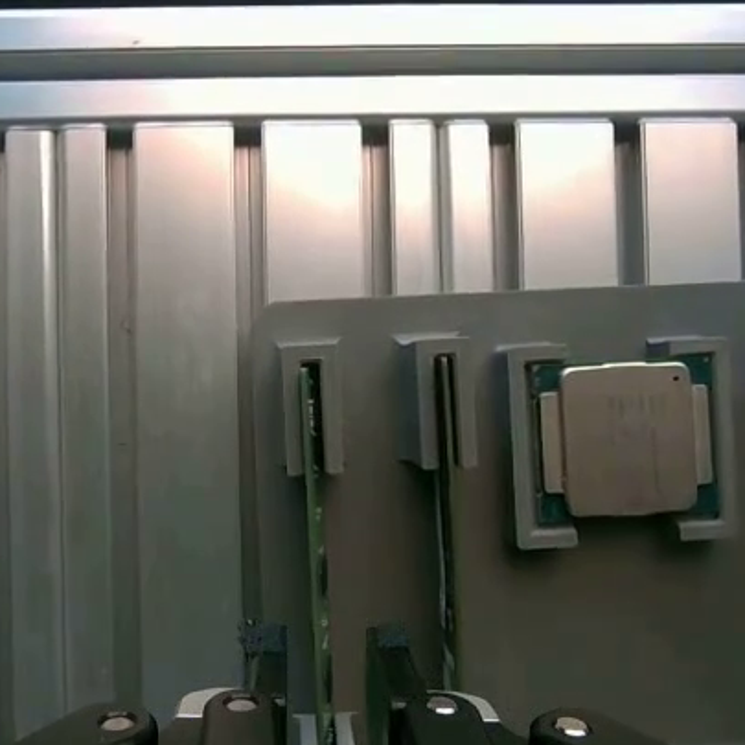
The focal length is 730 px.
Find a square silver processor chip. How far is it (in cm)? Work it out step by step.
Location: (630, 451)
Endpoints: (624, 362), (632, 515)
Size in pixels = √((632 − 624)² + (515 − 362)²) = 153 px
Real size ≈ 4.3 cm
Depth = focal length × real size / size in pixels = 730 × 4.3 / 153 = 20.5 cm
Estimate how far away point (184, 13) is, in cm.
22.5
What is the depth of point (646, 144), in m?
0.227
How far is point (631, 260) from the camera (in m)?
0.229
